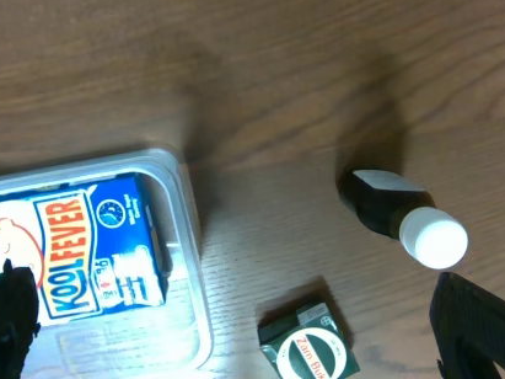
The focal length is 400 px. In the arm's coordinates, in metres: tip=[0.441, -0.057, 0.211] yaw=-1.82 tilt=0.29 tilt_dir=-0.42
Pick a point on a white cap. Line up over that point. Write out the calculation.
White cap: at (431, 235)
Where the gripper would land: (220, 160)
Gap right in the picture ~ 0.111 m
Gap up in the picture ~ -0.023 m
Picture right, in the arm's axes = (cos(yaw), sin(yaw)) = (cos(-1.82), sin(-1.82)) = (-0.247, -0.969)
Picture up, in the arm's axes = (-sin(yaw), cos(yaw)) = (0.969, -0.247)
Move = gap right * picture right + gap up * picture up = 0.111 * (-0.247, -0.969) + (-0.023) * (0.969, -0.247) = (-0.050, -0.102) m
New position = tip + move = (0.441, -0.057) + (-0.050, -0.102) = (0.391, -0.159) m
Length of the move = sqrt((-0.050)**2 + (-0.102)**2) = 0.114 m
Lined up before moving (within 0.02 m)? 0.114 >= 0.02, so no
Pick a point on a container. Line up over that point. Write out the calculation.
Container: at (148, 341)
Where the gripper would land: (220, 160)
Gap right in the picture ~ -0.061 m
Gap up in the picture ~ -0.160 m
Picture right, in the arm's axes = (cos(yaw), sin(yaw)) = (cos(-1.82), sin(-1.82)) = (-0.247, -0.969)
Picture up, in the arm's axes = (-sin(yaw), cos(yaw)) = (0.969, -0.247)
Move = gap right * picture right + gap up * picture up = -0.061 * (-0.247, -0.969) + (-0.160) * (0.969, -0.247) = (-0.140, 0.099) m
New position = tip + move = (0.441, -0.057) + (-0.140, 0.099) = (0.301, 0.042) m
Length of the move = sqrt((-0.140)**2 + 0.099**2) = 0.171 m
Lined up before moving (within 0.02 m)? 0.171 >= 0.02, so no
